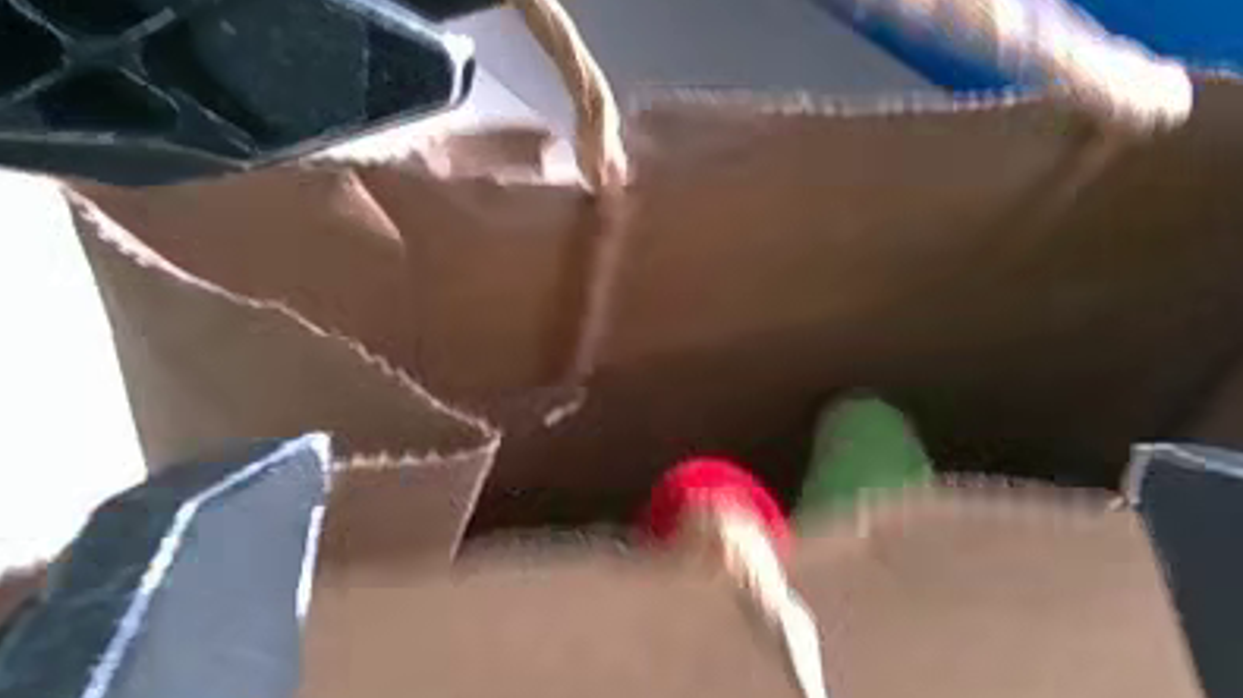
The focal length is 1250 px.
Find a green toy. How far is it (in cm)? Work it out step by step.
Pixel: (863, 454)
Edge pixels: (806, 470), (916, 430)
Size in pixels = sqrt((916 - 806)**2 + (470 - 430)**2) = 117 px
Real size ~ 2.2 cm
Depth = focal length * real size / size in pixels = 1250 * 2.2 / 117 = 23.5 cm
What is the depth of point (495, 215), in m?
0.18
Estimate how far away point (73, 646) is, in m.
0.07
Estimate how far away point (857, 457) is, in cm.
22.0
